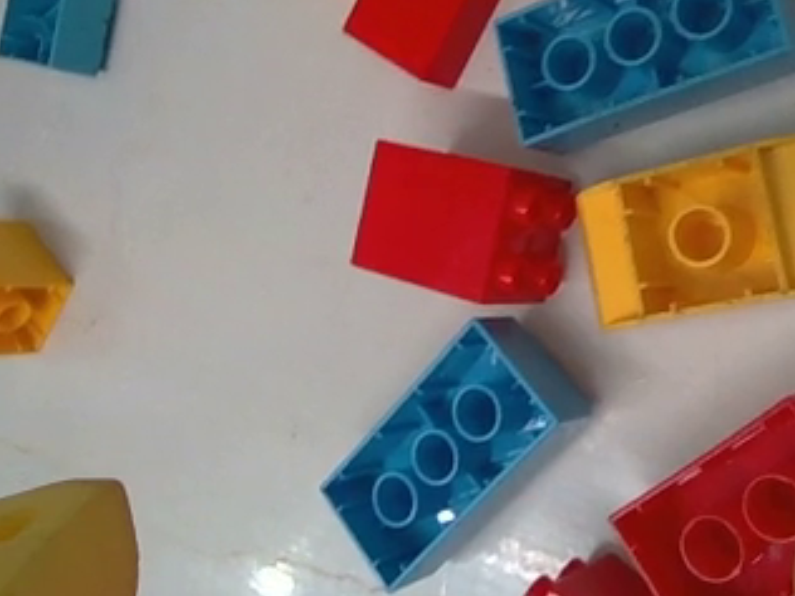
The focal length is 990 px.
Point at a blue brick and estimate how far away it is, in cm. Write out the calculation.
Pixel: (454, 451)
Endpoints: (354, 544), (547, 352)
Apparent size = √((547 - 354)² + (544 - 352)²) = 272 px
True size ≈ 6.7 cm
Distance from the camera = focal length · true size / apparent size = 990 · 6.7 / 272 = 24.4 cm
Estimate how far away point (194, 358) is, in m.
0.309
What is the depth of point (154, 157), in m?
0.328
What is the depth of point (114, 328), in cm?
33.1
